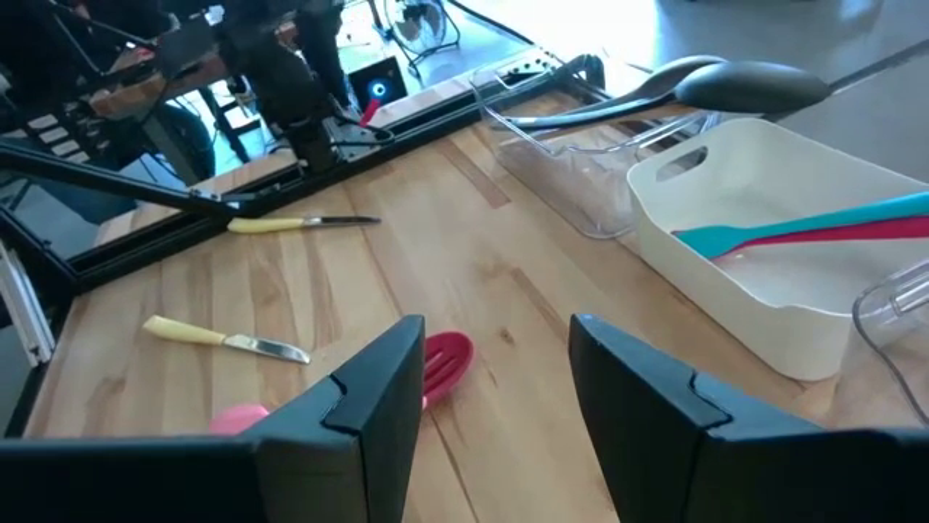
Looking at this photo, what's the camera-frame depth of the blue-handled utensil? roughly 38.4 centimetres
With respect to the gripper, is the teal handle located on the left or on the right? right
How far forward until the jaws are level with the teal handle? roughly 20.4 centimetres
